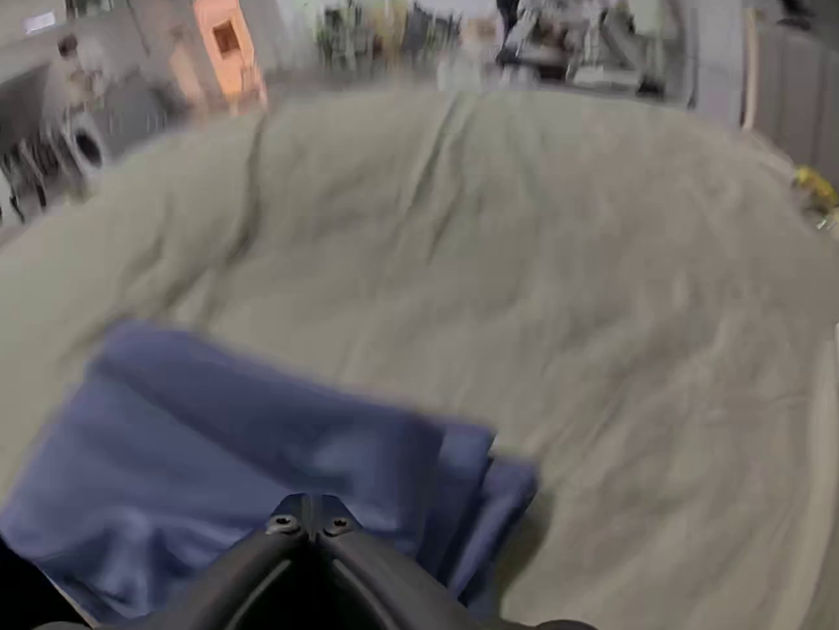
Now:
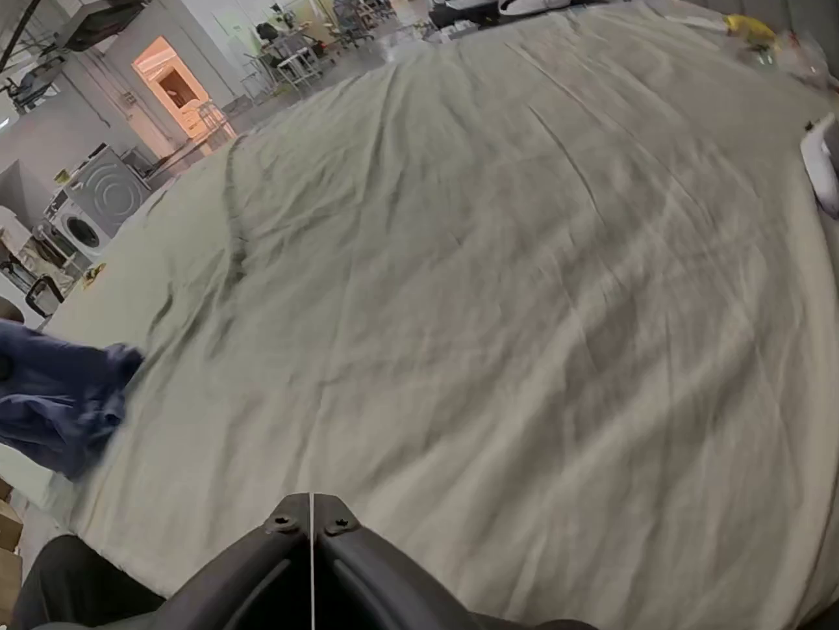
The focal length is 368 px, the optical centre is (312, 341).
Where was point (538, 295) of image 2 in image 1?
[584, 394]
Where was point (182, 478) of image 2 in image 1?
hidden
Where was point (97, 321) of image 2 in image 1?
[73, 248]
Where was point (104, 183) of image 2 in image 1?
[125, 108]
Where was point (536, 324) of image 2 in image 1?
[577, 427]
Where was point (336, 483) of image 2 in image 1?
hidden
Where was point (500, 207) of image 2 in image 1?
[558, 280]
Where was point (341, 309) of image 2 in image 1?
[359, 334]
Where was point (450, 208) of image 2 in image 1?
[504, 260]
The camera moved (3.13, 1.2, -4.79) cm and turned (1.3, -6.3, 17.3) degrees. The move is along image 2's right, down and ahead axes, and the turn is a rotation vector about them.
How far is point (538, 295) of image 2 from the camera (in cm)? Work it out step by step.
Match in image 1: (584, 394)
Lens distortion: too large to triangulate
Estimated depth ≈ 19.3 cm
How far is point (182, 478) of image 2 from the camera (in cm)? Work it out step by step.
Match in image 1: hidden, so can't triangulate
Estimated depth ≈ 25.5 cm
